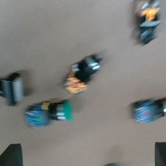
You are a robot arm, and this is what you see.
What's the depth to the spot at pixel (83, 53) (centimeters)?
Approx. 39.6 centimeters
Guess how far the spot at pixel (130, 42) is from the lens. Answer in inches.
Approx. 15.3 inches
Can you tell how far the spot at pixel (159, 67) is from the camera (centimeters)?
Approx. 41.1 centimeters
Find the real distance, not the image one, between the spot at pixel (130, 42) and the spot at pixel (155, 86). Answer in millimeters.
Approx. 104 millimeters
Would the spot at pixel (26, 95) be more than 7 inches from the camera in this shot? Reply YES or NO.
YES
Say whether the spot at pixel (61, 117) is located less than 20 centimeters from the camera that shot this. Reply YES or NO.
NO
